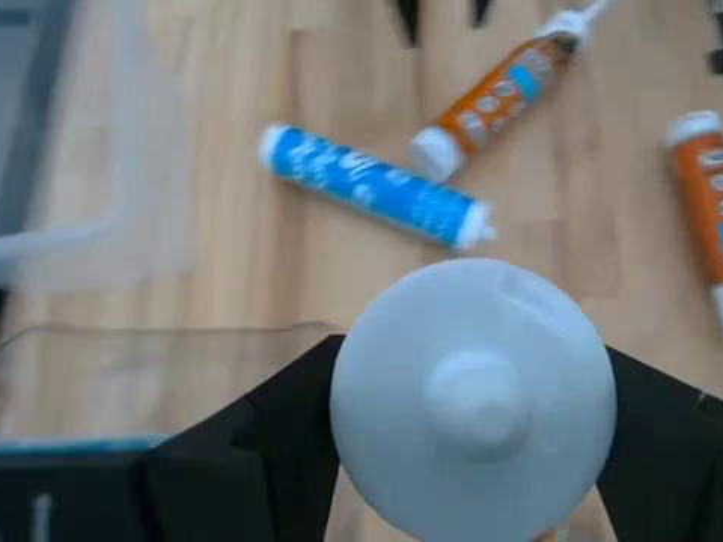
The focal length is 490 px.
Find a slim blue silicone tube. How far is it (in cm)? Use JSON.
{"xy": [324, 166], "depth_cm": 43.9}
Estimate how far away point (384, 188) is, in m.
0.431
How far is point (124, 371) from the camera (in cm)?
43.0
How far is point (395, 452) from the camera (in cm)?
7.8
